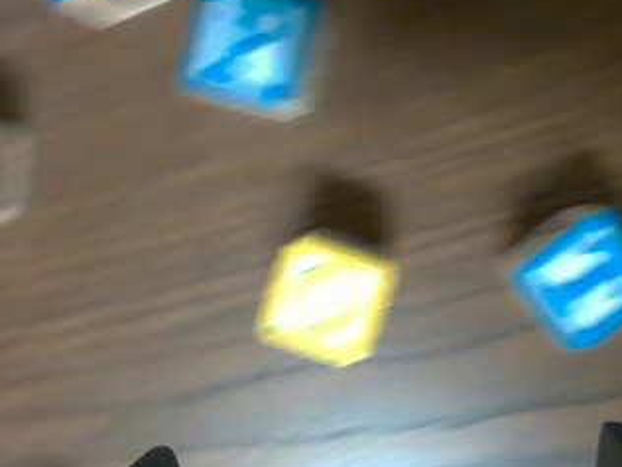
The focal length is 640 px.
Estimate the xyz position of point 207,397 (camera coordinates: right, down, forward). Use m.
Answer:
(-0.035, 0.057, 0.224)

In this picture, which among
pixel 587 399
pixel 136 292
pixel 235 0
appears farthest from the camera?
pixel 136 292

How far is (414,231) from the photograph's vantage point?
0.687ft

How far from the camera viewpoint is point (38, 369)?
0.23 m

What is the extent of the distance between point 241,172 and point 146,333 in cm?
6.5

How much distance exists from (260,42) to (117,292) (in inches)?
3.97

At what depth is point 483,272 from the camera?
207mm

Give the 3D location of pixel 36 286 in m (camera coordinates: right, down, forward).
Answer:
(-0.095, 0.019, 0.230)

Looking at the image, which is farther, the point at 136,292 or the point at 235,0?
the point at 136,292

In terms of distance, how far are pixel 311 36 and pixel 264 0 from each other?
0.052ft

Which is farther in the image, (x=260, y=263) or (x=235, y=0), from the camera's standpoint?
(x=260, y=263)

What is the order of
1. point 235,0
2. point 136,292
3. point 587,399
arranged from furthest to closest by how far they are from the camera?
point 136,292
point 587,399
point 235,0

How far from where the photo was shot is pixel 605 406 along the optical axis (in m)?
0.20

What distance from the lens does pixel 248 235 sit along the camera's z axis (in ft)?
0.71

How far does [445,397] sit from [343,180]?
0.08m

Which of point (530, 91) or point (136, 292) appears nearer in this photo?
point (530, 91)

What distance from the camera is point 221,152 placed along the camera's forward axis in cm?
21.7

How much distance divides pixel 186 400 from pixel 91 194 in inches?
3.07

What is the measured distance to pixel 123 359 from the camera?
228 millimetres

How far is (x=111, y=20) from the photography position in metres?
0.22

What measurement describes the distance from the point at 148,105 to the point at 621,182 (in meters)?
0.16

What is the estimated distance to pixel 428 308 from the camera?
0.21m

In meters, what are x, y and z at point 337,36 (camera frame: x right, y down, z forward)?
(0.009, -0.063, 0.209)
